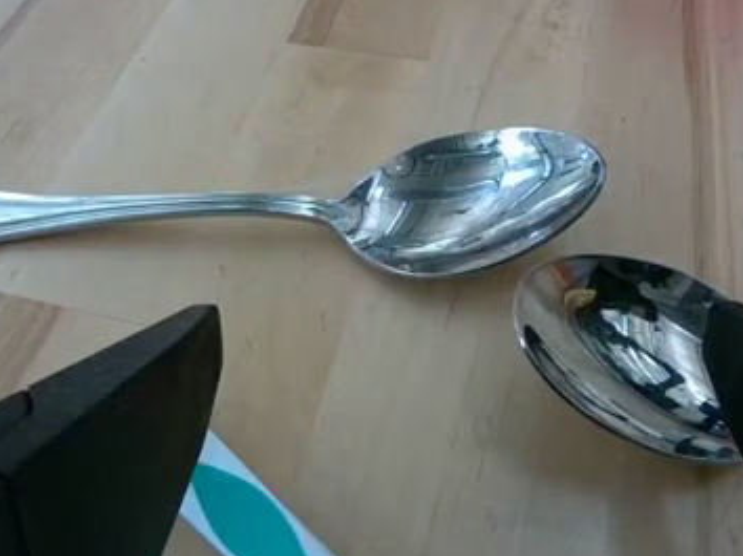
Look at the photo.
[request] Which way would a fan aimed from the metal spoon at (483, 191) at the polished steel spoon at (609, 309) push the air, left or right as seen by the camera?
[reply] Right.
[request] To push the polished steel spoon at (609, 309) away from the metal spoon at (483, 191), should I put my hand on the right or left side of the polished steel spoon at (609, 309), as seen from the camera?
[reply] Left.
